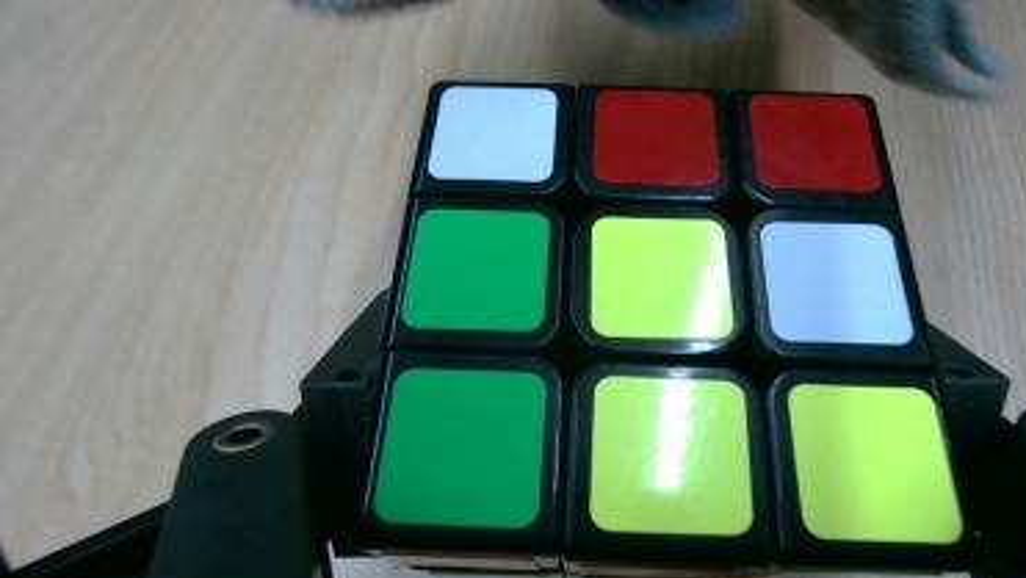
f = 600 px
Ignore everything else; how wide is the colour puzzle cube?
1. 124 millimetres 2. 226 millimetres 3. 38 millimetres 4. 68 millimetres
4
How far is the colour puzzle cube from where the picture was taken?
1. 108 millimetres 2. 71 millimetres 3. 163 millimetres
2
